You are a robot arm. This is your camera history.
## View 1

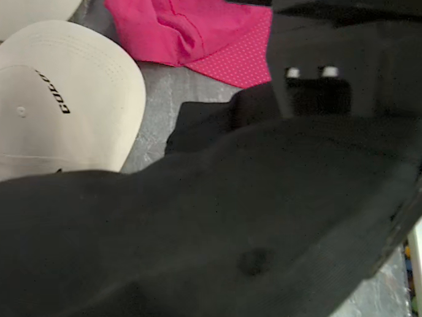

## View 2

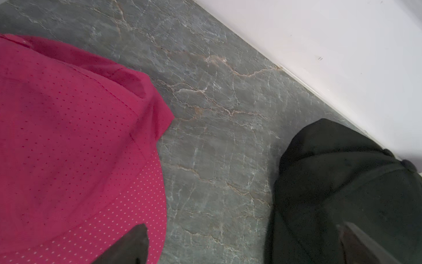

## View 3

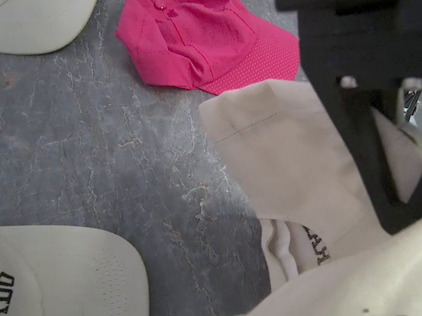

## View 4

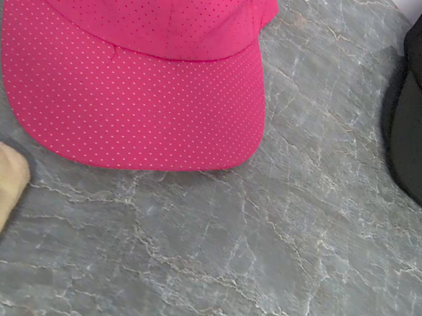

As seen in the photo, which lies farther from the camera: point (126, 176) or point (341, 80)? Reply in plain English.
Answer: point (341, 80)
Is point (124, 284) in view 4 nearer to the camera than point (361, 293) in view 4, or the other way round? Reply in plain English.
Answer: Looks like point (124, 284) in view 4.
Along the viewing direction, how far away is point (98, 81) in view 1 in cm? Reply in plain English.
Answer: Close to 39.1 cm.
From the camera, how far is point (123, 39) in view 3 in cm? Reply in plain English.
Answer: 35.9 cm from the camera.
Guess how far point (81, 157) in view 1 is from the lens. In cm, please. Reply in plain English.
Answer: It's about 33.9 cm away.
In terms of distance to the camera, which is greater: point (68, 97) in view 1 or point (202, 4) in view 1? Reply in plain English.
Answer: point (202, 4) in view 1
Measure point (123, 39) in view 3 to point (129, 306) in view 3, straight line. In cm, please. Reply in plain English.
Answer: The distance is about 26.8 cm.
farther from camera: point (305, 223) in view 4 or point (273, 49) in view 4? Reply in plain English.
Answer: I think point (273, 49) in view 4.
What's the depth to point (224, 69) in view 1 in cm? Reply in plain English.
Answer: About 45.8 cm.
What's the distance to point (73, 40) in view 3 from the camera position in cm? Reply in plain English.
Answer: Depth: 39.9 cm.
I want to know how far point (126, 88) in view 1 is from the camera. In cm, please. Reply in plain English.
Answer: The depth is 40.6 cm.
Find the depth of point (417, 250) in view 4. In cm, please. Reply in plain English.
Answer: Maybe 28.4 cm.
